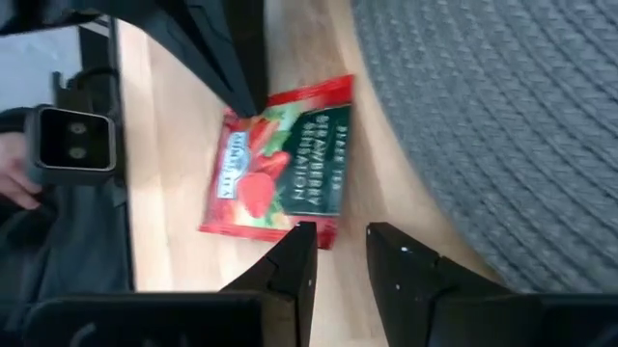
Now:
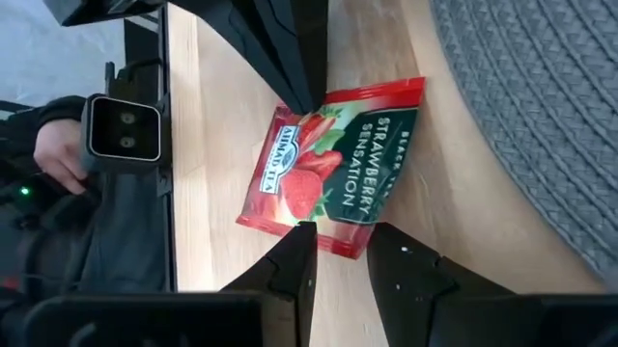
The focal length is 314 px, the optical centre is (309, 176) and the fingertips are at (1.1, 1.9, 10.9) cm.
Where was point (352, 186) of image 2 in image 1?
[301, 182]
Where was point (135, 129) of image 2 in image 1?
[86, 139]
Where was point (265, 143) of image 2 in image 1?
[217, 150]
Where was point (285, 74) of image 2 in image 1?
[227, 81]
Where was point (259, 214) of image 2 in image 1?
[219, 219]
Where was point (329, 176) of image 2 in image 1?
[280, 176]
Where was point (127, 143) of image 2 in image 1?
[78, 154]
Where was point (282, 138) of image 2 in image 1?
[233, 144]
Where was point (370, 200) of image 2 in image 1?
[318, 191]
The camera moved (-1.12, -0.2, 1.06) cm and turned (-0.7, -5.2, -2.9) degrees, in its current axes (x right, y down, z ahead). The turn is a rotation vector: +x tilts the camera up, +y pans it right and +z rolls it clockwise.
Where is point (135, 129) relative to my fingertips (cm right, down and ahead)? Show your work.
Same point in image 1: (86, 139)
Lens distortion: small
Corrected for the turn = (86, 139) rotated by (0.7, 5.2, 2.9) degrees = (128, 127)
Disparity in x = 128 − 135 = -7 px, too small to triangulate
Depth by eye ≈ 21.4 cm
Right of the camera = (x − centre x) × depth / focal length = (135 − 309) × 21.4 / 314 = -11.9 cm
Down from the camera = (y − centre y) × depth / focal length = (129 − 176) × 21.4 / 314 = -3.2 cm
Offset = (right, down, depth) − fingertips = (-11.9, -3.2, 21.4) − (1.1, 1.9, 10.9) = (-13.0, -5.1, 10.5) cm
Would the fingertips close on that exact spot? no
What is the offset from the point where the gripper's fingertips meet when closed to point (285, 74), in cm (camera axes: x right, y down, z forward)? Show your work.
Same point in image 1: (227, 81)
Lens distortion: small
Corrected for the turn = (227, 81) rotated by (0.7, 5.2, 2.9) degrees = (261, 75)
Disparity in x = 261 − 285 = -24 px
Pixels from centre = 261 − 309 = -48 px
Depth = (focal length × move right − pixels from centre × move ahead) / disparity = (314 × (-1.12) − (-48) × 1.06) / (-24) = (-351.68 − (-50.88)) / (-24) = -300.8 / (-24) = 12.5 cm
Right of the camera = (x − centre x) × depth / focal length = (285 − 309) × 12.5 / 314 = -1.0 cm
Down from the camera = (y − centre y) × depth / focal length = (74 − 176) × 12.5 / 314 = -4.1 cm
Offset = (right, down, depth) − fingertips = (-1.0, -4.1, 12.5) − (1.1, 1.9, 10.9) = (-2.1, -6.0, 1.6) cm
Would the fingertips close on that exact spot? no
